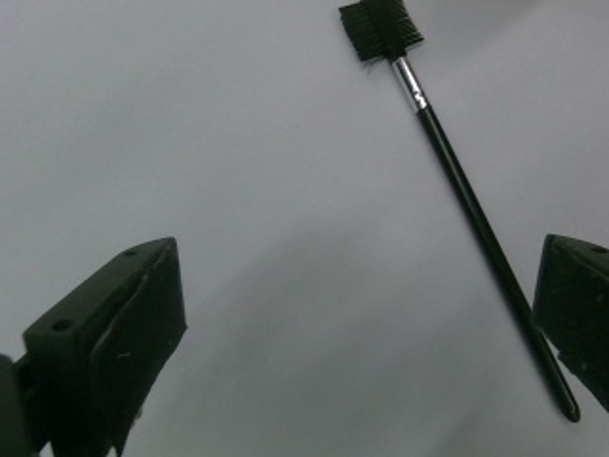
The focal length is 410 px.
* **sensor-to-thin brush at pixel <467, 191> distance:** 0.142 meters.
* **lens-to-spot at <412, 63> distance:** 0.150 meters.
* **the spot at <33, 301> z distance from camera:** 0.141 meters.
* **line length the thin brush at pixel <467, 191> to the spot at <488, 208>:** 0.010 meters.
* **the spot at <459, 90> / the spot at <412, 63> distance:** 0.020 meters.
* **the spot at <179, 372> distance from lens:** 0.137 meters.
